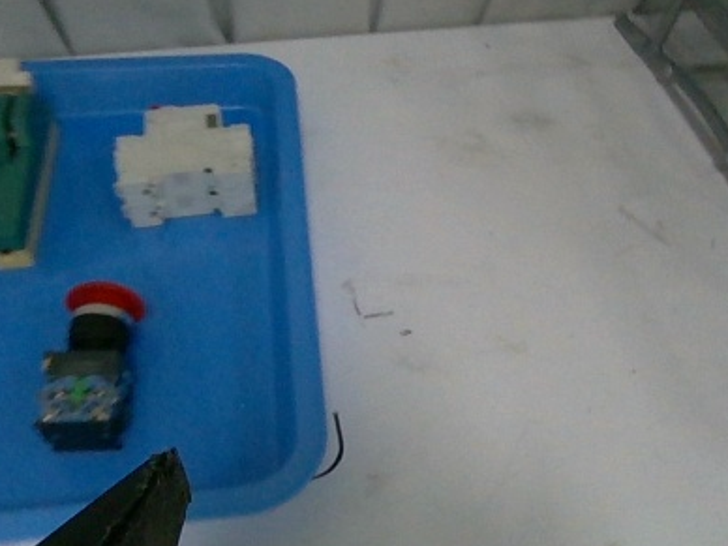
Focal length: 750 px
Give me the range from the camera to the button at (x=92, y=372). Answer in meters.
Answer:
0.347
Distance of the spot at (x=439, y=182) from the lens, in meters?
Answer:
0.482
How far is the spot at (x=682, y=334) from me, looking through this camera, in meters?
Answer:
0.406
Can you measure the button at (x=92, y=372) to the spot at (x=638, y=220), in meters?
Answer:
0.328
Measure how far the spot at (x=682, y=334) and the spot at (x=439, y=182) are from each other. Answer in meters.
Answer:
0.175
